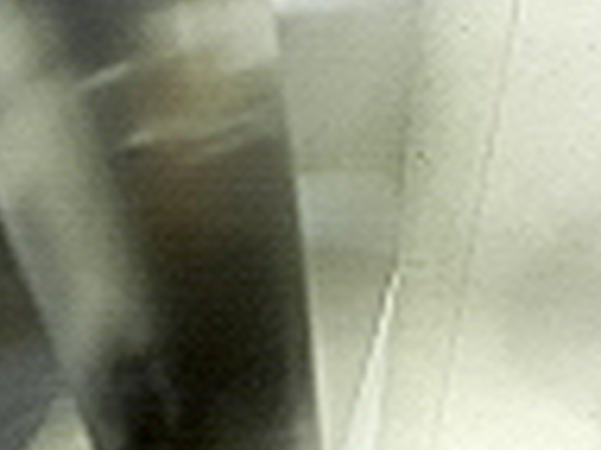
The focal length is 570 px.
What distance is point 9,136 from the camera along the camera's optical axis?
3.19 inches

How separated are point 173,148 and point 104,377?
0.039 m

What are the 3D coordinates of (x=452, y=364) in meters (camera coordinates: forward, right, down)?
(1.028, 0.269, 0.247)

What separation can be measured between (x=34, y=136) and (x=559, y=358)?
1.007 metres

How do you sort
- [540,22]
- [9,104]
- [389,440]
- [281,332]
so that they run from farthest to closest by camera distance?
[389,440]
[540,22]
[281,332]
[9,104]

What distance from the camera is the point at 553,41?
28.47 inches

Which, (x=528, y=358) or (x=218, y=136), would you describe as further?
(x=528, y=358)

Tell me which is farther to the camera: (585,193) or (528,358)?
(528,358)

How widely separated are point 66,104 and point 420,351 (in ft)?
3.352

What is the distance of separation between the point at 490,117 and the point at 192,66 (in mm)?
768

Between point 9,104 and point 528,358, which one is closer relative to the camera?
point 9,104

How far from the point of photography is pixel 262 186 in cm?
11.3

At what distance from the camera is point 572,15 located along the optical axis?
0.704 meters

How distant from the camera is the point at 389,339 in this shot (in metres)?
1.045

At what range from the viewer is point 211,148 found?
0.095 m

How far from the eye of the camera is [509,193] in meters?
0.838

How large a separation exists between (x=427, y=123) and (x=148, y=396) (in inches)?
30.67

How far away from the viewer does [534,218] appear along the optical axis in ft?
2.768

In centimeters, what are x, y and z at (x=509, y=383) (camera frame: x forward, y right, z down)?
(100.6, 36.1, 27.4)

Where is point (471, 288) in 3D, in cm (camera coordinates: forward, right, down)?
(93.7, 27.6, 10.2)

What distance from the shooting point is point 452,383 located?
1051mm

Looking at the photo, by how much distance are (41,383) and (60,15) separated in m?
0.117

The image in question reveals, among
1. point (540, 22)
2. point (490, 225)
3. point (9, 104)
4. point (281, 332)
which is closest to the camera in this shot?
point (9, 104)
